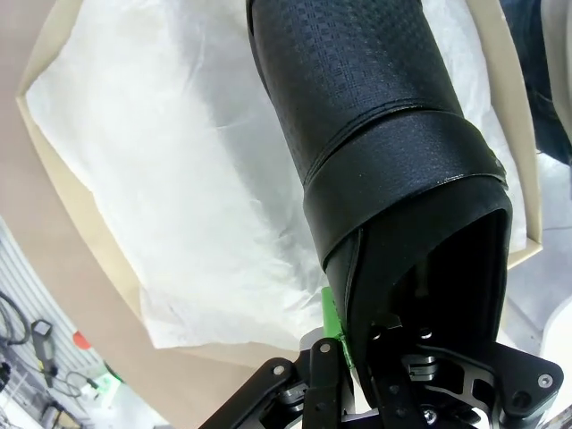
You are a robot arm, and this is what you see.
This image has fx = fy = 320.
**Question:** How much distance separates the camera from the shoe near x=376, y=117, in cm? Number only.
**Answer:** 8.8

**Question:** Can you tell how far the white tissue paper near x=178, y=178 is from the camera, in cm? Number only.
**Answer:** 22.1

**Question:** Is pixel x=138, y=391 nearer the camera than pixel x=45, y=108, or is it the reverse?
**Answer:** pixel x=45, y=108

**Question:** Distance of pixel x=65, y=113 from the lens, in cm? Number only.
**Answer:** 26.0

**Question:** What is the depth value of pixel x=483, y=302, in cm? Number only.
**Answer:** 10.4

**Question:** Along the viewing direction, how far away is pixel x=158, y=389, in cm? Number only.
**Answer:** 45.6

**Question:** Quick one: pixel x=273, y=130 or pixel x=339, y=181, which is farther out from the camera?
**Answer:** pixel x=273, y=130

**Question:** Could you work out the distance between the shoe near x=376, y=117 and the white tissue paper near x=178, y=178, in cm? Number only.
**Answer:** 16.9

